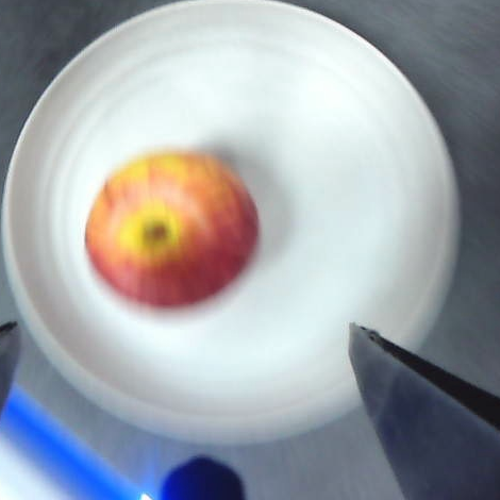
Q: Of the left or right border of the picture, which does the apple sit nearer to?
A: left
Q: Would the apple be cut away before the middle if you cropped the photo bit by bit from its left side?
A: yes
